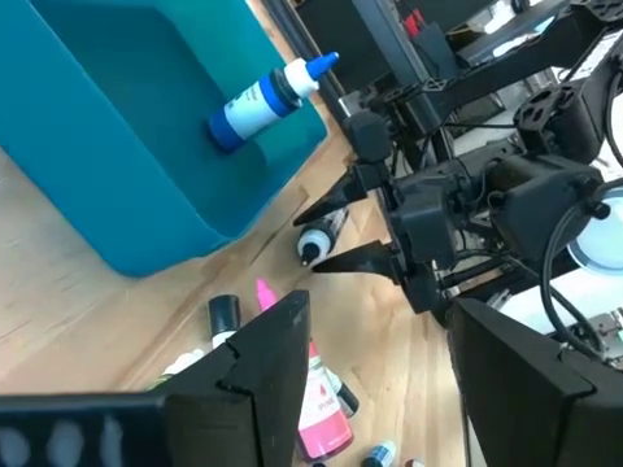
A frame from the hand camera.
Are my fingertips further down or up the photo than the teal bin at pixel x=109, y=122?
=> down
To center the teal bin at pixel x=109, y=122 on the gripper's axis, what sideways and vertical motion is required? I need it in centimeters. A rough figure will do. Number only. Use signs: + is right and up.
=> (-10, 4)
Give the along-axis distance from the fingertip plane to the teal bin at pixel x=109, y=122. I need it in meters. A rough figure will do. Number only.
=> 0.07
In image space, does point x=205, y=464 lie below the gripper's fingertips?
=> yes
